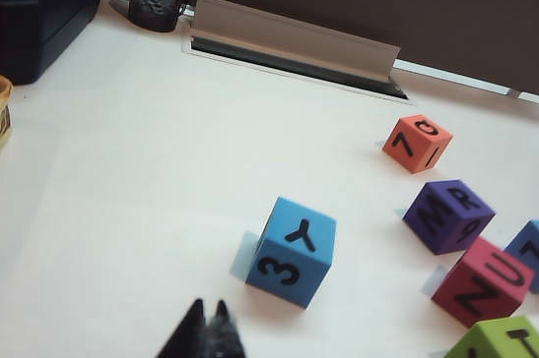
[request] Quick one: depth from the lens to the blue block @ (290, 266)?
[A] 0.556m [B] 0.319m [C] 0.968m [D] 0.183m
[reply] B
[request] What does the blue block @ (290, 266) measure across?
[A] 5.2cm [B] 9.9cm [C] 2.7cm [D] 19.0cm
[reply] A
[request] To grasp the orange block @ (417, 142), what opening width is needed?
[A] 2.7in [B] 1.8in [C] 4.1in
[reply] A
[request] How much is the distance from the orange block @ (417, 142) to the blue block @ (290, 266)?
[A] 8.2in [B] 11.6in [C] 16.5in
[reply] B
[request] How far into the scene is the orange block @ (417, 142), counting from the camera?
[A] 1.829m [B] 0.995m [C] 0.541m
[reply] C
